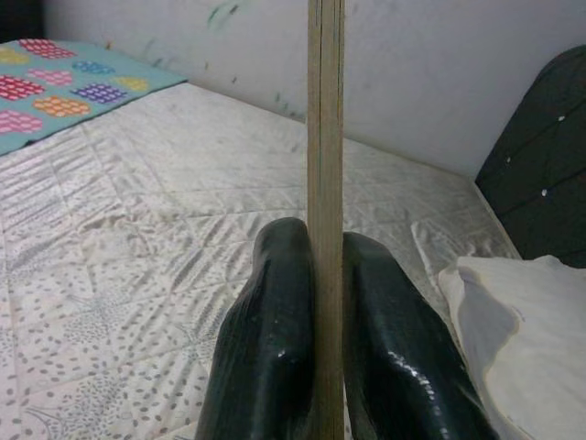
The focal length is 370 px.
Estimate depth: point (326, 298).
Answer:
In this image, the depth of point (326, 298) is roughly 79mm.
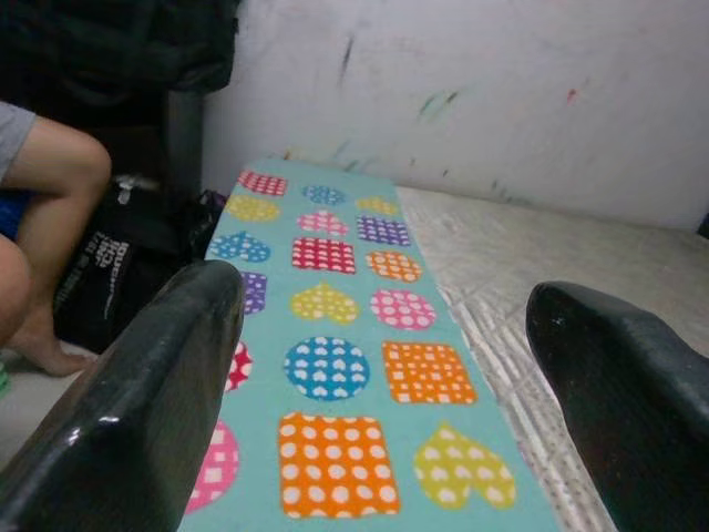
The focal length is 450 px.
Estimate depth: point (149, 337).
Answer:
In this image, the depth of point (149, 337) is roughly 66mm.
